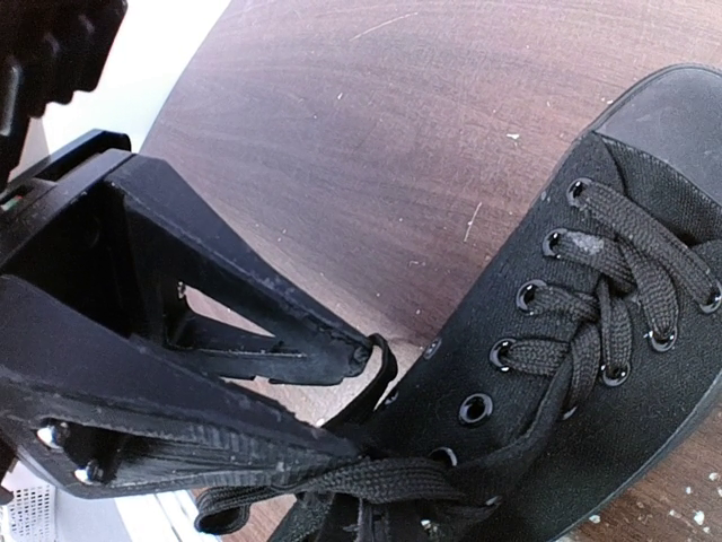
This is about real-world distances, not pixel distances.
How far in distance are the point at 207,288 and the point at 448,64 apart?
0.173 m

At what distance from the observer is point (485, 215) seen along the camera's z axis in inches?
6.09

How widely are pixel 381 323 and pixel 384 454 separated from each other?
0.284 ft

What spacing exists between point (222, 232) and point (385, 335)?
0.099 m

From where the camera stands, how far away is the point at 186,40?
436mm

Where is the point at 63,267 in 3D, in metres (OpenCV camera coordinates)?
(-0.069, 0.000, 0.068)

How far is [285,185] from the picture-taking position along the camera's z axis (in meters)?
0.234

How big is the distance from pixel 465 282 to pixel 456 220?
0.028 m

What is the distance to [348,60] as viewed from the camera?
0.235 metres

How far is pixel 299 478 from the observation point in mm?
73

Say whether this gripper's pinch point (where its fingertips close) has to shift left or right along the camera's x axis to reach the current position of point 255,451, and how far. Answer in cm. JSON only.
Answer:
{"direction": "left", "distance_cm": 2.2}

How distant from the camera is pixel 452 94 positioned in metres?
0.179

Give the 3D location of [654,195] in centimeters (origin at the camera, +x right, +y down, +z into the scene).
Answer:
(7.5, -1.9, 7.9)

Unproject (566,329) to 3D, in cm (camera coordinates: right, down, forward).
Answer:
(4.8, 1.5, 8.3)

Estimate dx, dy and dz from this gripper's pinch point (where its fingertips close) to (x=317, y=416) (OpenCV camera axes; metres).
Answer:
(-0.026, 0.018, 0.085)

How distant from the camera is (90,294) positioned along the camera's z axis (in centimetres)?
8.2

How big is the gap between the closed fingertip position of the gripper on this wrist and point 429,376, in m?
0.031

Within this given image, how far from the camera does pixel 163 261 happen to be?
8.5 cm

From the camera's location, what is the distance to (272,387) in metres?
0.199

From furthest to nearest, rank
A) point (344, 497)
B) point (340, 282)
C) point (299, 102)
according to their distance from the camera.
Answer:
point (299, 102) > point (340, 282) > point (344, 497)

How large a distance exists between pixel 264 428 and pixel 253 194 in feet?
0.705

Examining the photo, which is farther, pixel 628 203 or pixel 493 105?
pixel 493 105

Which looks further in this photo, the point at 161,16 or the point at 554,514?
the point at 161,16

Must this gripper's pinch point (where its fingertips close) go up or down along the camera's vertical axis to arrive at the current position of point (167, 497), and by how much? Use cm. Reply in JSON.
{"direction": "down", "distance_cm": 12.4}

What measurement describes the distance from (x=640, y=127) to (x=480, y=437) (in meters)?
0.095

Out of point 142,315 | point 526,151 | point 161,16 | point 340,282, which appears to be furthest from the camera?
point 161,16

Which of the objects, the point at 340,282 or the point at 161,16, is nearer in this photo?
the point at 340,282
